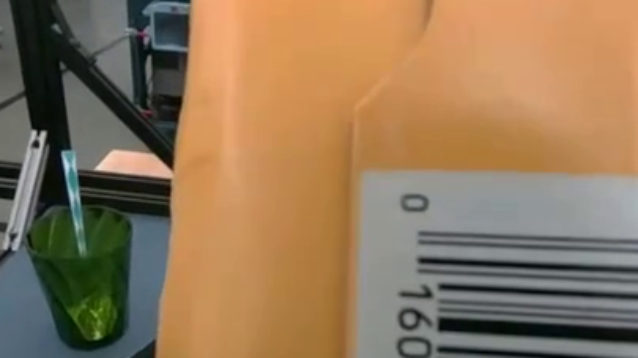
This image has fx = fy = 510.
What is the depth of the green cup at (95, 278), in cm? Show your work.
Actual size ≈ 6.9 cm
Edge pixels: (40, 278), (128, 278)
Size in the image = 128 − 40 = 88 px
Distance from the camera = focal length × actual size / size in the image = 510 × 6.9 / 88 = 40.0 cm
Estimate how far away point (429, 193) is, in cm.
5.6
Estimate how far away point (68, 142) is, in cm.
63.4
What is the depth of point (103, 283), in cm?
42.2
